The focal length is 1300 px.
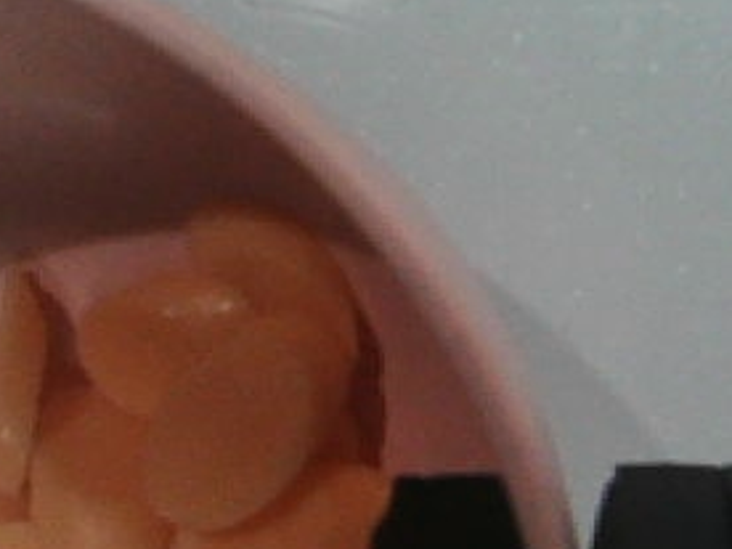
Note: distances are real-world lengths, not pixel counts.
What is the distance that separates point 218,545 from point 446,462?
0.094ft

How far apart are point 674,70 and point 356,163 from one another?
4.1cm

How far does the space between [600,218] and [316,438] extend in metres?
0.043

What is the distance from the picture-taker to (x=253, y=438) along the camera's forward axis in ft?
0.493

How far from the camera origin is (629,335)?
160mm

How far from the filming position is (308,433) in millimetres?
148

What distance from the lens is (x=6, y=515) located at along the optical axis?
0.166 metres

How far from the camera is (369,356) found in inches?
5.81

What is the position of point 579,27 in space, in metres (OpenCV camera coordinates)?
(0.026, -0.030, 0.155)

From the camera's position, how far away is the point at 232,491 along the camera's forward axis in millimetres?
152

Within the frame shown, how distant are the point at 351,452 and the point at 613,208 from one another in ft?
0.141

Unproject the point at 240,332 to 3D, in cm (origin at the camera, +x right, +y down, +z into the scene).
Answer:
(-1.4, 0.7, 15.2)

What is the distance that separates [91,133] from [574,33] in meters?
0.057

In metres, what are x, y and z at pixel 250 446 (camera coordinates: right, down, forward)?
(-0.013, 0.019, 0.150)

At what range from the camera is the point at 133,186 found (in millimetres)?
152

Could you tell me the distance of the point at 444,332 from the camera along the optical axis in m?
0.152

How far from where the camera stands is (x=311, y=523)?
14.9 cm

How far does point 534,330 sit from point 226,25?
2.14 inches
